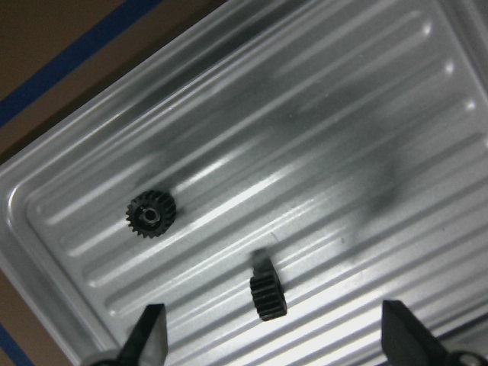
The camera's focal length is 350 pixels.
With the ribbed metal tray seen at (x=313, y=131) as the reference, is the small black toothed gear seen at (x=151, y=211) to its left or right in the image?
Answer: left
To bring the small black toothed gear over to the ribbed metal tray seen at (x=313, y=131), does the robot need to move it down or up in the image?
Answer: up
